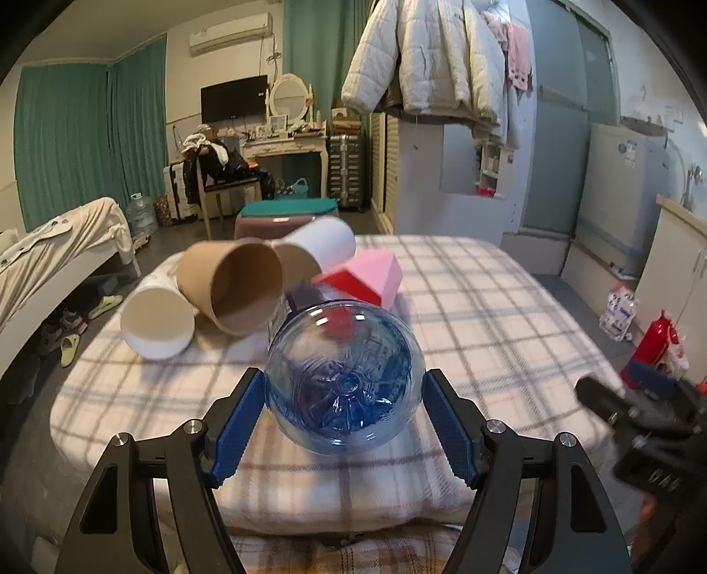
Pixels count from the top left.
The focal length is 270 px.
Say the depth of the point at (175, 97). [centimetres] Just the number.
192.4
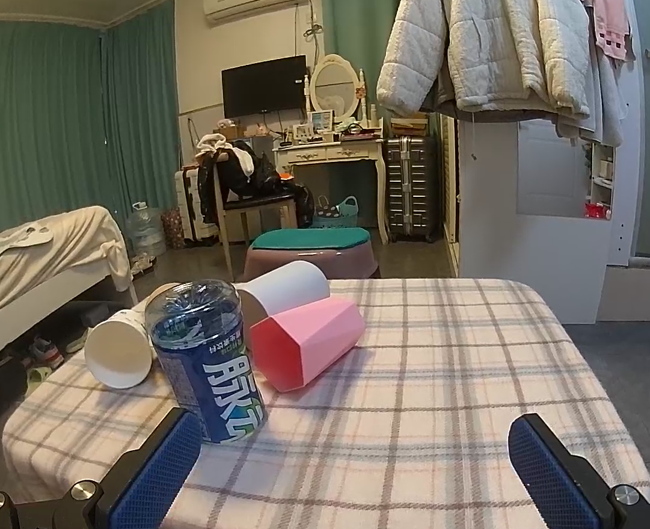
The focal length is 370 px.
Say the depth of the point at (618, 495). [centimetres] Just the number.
4.9
